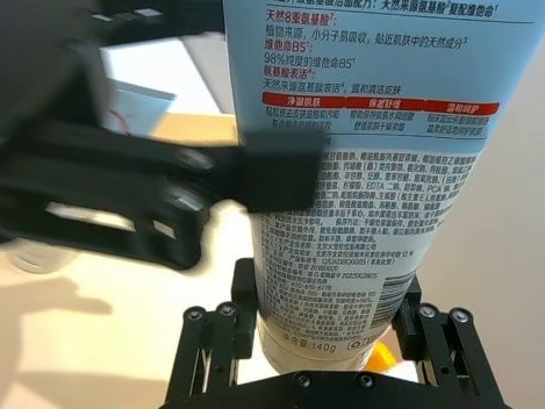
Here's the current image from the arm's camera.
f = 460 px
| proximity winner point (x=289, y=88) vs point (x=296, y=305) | Point (x=289, y=88) |
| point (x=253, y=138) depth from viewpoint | 0.09 m |
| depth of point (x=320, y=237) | 0.12 m |
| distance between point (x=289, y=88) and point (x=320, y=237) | 0.04 m |
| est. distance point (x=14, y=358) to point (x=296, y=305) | 0.25 m |
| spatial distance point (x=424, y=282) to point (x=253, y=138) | 0.34 m |
